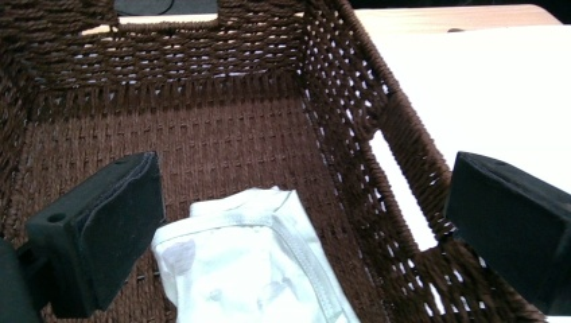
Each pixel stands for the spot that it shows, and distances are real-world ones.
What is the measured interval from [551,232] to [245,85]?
0.285 metres

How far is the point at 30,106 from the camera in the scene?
25.6 cm

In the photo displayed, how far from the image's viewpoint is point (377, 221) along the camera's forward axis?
20.6 cm

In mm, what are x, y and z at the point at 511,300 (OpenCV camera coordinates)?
(92, 57, 118)

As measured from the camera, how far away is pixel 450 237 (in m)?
0.145

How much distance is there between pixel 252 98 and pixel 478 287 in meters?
0.243

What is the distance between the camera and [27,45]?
0.762 ft

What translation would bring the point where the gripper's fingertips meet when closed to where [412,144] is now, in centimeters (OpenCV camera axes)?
(6.0, -1.1, 4.8)

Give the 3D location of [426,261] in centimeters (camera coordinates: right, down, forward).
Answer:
(7.9, 5.6, 16.3)

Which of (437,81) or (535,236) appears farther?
(437,81)

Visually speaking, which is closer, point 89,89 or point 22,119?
point 22,119

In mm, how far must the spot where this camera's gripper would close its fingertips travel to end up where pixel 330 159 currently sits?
164

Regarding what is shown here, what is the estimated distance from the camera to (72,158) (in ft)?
0.792

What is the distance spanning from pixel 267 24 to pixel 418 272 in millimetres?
238

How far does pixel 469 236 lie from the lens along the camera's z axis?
0.274 ft

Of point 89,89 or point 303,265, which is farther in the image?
point 89,89

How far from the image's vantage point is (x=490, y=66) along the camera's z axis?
1.314 ft

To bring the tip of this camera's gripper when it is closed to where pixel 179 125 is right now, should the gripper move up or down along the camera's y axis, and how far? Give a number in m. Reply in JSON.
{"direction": "up", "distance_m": 0.036}

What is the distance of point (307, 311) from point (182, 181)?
5.58 inches

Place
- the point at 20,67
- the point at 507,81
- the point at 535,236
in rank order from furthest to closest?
the point at 507,81, the point at 20,67, the point at 535,236

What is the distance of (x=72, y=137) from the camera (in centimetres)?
25.1

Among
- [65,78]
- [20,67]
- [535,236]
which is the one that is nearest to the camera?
[535,236]

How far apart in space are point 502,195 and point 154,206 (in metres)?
0.092

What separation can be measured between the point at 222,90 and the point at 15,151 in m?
0.179

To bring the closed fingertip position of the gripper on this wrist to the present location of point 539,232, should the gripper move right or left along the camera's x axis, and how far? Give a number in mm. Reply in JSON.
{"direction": "right", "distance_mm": 46}

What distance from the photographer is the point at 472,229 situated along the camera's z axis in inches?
3.23

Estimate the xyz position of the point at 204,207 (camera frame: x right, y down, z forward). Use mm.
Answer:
(-60, 34, 215)
